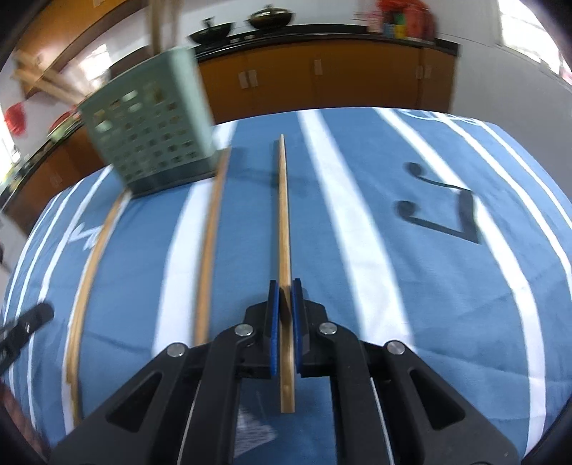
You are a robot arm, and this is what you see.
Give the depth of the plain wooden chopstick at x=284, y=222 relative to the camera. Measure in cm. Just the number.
16.0
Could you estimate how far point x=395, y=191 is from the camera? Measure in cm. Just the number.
17.7
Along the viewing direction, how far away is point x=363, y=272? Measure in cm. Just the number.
13.4
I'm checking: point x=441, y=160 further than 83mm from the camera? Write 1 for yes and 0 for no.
1
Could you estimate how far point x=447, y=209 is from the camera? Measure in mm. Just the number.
156
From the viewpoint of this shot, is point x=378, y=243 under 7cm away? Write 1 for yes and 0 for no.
0
